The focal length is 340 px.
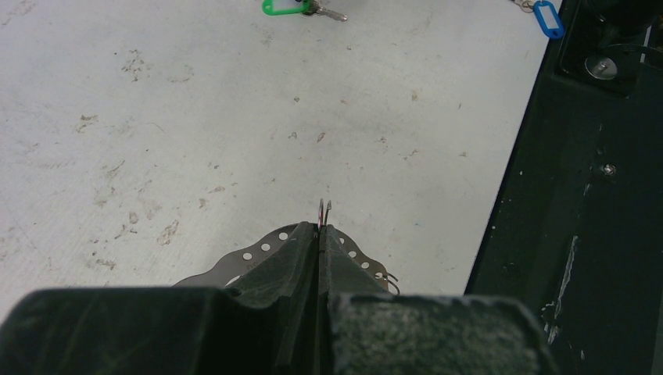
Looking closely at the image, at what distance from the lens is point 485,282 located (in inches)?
10.19

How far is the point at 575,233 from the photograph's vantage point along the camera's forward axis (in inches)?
10.69

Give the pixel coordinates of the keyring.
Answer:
(265, 248)

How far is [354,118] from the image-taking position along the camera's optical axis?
304 mm

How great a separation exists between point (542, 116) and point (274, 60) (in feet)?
0.839

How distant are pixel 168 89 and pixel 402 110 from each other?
216 mm

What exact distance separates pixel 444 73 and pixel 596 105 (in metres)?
0.144

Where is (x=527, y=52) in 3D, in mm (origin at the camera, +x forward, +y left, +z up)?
(334, -197, 138)

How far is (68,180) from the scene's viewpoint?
11.00 inches

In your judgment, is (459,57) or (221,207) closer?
(221,207)

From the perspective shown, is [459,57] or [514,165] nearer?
[514,165]

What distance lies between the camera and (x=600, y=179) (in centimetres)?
28.7

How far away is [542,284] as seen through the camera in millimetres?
258

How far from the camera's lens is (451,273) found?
0.261 m

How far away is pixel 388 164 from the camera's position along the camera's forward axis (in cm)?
29.0

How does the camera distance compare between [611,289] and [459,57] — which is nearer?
[611,289]

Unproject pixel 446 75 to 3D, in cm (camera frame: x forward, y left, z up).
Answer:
(32.2, -11.2, 11.1)

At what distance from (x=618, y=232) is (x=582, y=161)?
6.5 centimetres
